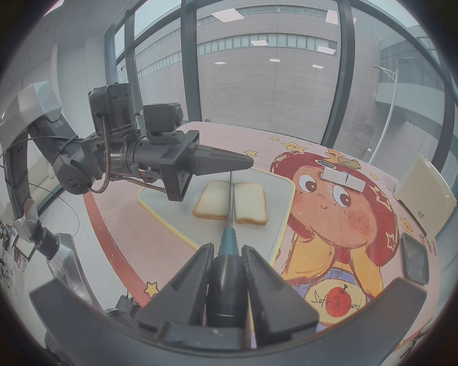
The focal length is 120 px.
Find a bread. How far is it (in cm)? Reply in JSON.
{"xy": [250, 196], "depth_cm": 19.3}
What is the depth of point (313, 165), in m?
0.285
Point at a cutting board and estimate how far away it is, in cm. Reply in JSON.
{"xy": [175, 215], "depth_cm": 17.5}
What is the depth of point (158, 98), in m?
1.573
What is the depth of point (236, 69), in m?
0.930
